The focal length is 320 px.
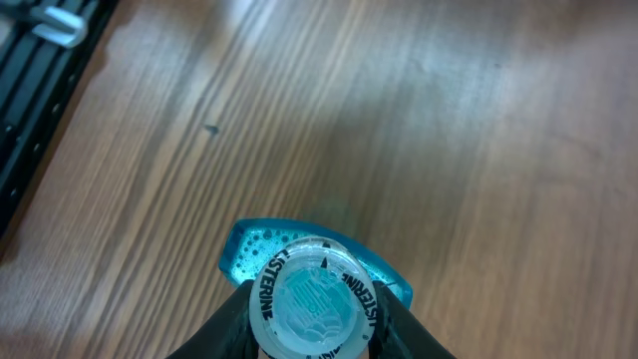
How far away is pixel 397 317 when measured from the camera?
0.230 feet

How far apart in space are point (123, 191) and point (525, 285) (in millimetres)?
340

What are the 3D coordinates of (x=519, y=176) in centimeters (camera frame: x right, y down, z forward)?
(17.2, -0.2, 27.1)

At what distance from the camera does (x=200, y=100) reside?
284 mm

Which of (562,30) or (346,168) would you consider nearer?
(346,168)

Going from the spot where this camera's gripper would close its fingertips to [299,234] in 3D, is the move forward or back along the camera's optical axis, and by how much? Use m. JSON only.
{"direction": "forward", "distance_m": 0.024}

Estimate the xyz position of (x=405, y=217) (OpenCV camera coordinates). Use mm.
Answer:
(73, 32, 266)

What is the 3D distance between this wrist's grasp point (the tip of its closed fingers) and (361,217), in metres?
0.175

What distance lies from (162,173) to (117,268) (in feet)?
0.280

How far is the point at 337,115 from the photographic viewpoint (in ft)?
0.920

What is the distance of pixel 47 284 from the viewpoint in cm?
25.9

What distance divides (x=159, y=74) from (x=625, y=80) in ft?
1.362

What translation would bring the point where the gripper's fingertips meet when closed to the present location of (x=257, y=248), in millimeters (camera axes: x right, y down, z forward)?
(-21, -9, 23)

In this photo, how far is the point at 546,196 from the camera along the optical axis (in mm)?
268

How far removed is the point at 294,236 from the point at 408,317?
0.057 meters

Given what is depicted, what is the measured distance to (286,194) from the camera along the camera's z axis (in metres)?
0.270

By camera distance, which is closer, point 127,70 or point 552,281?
point 552,281

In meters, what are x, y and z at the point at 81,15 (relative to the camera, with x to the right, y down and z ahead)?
(-0.206, -0.143, 0.280)

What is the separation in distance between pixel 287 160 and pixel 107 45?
20.0cm

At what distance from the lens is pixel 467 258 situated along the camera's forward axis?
0.853ft

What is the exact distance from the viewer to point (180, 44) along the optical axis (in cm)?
29.3

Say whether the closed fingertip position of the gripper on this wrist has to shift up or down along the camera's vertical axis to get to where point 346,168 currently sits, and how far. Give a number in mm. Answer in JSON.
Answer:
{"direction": "up", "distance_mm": 44}

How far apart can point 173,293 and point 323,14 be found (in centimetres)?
27.5

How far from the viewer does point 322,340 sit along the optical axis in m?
0.074
